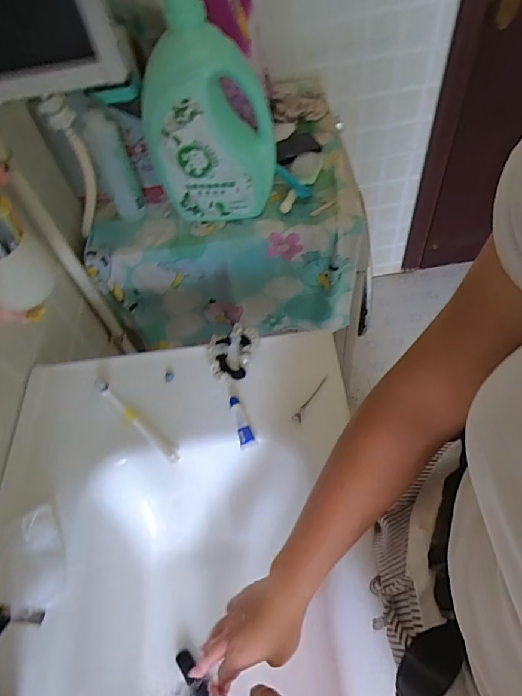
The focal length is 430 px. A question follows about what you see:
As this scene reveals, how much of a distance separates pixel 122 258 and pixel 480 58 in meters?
1.08

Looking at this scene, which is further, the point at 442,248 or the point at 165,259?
the point at 442,248

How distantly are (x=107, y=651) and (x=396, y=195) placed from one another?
148.0cm

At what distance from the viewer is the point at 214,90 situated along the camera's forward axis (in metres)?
0.69

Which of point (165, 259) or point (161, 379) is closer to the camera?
point (161, 379)

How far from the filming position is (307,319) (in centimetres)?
103.1

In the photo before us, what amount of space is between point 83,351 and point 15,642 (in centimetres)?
53.7

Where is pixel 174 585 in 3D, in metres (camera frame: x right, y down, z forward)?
(-0.120, 0.328, 0.589)

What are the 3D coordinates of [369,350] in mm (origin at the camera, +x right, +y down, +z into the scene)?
(412, 7, 1622)

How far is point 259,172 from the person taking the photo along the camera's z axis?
30.76 inches

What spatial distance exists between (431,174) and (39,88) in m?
1.41

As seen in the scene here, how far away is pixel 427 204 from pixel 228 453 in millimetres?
1336

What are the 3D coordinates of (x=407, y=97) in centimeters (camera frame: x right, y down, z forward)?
(42.3, -72.4, 122.6)

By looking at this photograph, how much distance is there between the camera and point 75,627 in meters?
0.50

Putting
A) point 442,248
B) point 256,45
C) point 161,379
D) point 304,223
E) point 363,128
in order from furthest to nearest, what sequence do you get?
point 442,248, point 363,128, point 256,45, point 304,223, point 161,379

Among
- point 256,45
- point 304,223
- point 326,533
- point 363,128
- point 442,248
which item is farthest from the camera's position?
point 442,248

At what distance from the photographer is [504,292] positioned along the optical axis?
0.24m

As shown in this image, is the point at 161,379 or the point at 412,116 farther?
the point at 412,116

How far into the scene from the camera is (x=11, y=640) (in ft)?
1.51

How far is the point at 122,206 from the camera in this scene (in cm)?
90.1

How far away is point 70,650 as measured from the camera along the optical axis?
483 millimetres

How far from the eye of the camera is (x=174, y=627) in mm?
565

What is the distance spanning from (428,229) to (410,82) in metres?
0.58
